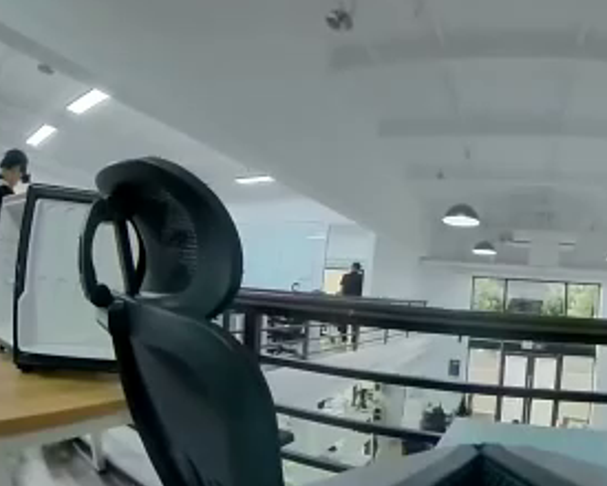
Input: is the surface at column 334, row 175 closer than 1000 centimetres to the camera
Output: Yes
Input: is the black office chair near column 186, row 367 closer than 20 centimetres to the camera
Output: No
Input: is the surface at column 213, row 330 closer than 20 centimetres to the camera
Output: No
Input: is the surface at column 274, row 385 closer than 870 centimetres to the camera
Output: Yes
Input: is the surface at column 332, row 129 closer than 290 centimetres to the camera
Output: No
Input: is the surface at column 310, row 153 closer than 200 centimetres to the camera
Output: No
